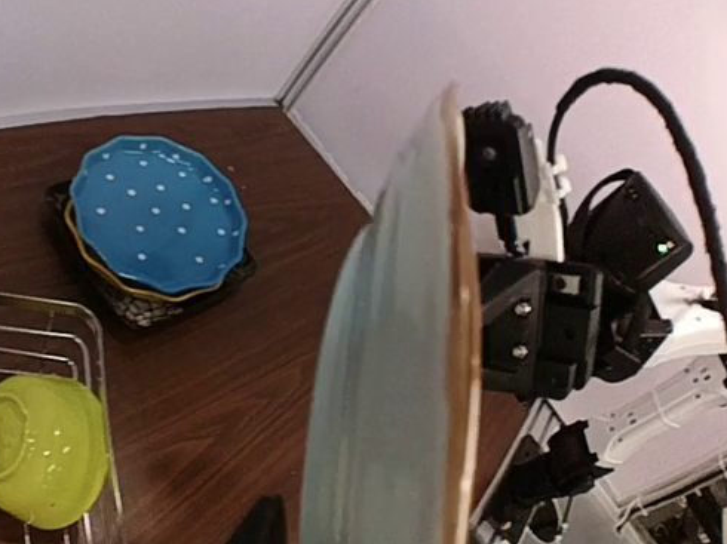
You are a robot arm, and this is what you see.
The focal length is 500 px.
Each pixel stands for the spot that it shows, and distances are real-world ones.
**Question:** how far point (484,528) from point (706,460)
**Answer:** 45.3 cm.

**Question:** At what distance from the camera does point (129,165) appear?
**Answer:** 48.9 cm.

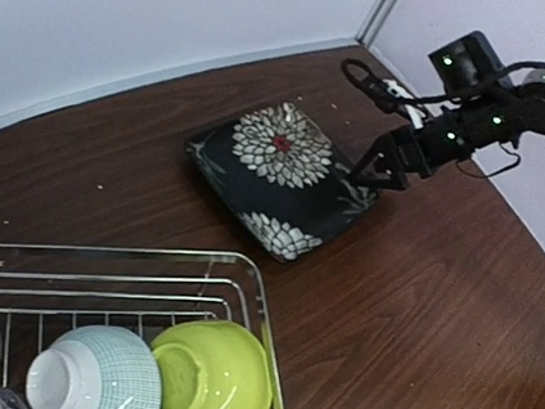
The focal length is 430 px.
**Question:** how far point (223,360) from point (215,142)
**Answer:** 30.1 cm.

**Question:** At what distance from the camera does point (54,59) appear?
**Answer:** 46.3 cm.

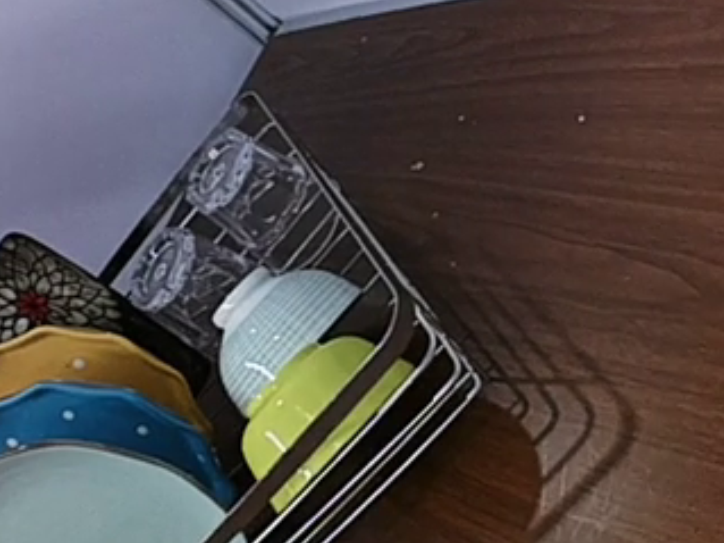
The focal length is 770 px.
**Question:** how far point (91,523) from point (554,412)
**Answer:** 27.9 cm.

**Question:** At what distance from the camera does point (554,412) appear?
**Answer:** 39.9 cm.

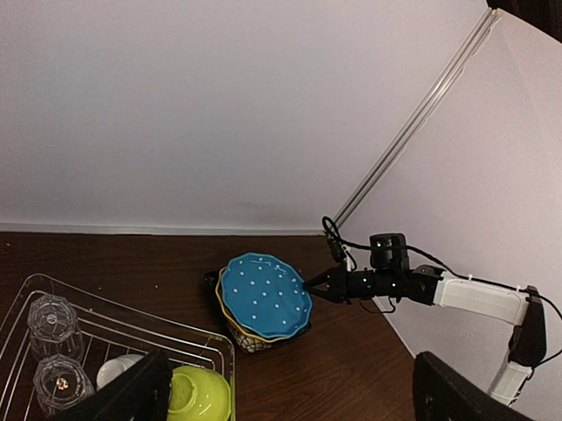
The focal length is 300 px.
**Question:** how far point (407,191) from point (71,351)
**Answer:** 89.9 cm.

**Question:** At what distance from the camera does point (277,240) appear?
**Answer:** 83.0 cm.

